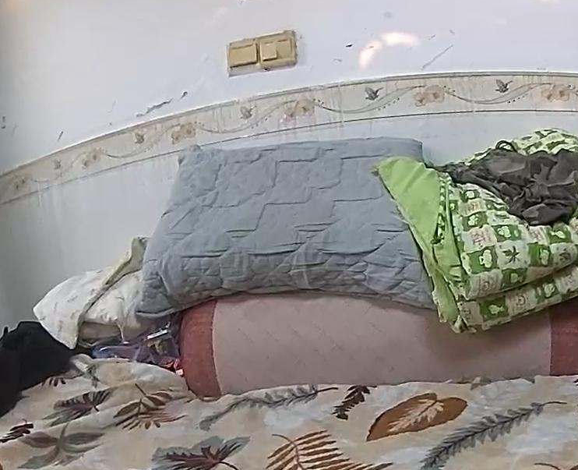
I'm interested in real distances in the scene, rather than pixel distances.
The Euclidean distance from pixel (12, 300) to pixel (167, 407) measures 91.9 cm.
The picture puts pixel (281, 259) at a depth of 85.6 cm.
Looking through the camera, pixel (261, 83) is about 113.5 cm away.
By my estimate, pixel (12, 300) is 141.0 cm from the camera.
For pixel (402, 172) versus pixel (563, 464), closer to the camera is pixel (563, 464).
